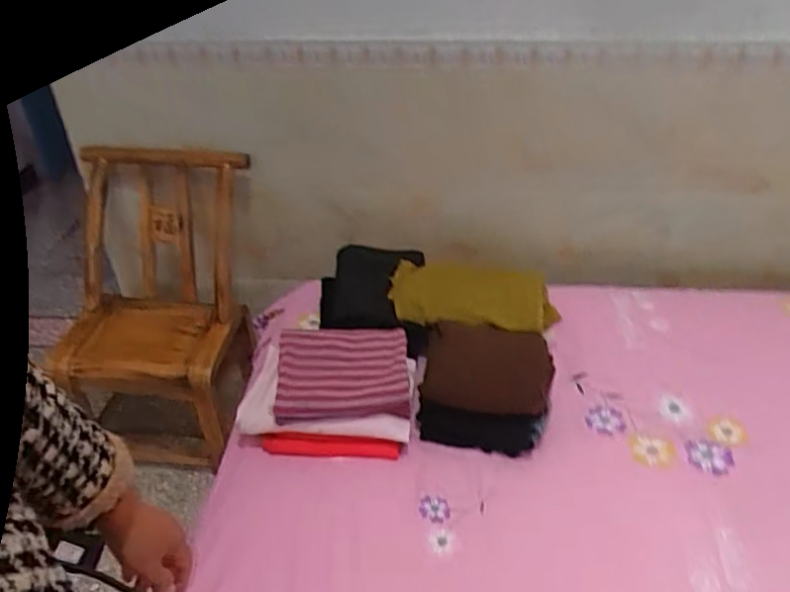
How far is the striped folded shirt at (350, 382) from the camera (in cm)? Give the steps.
Edge pixels: (277, 376), (410, 376)
Actual size: about 21.6 cm
Size in the image = 410 - 277 = 133 px
Focal length: about 640 px
Depth = focal length * actual size / size in the image = 640 * 21.6 / 133 = 103.9 cm
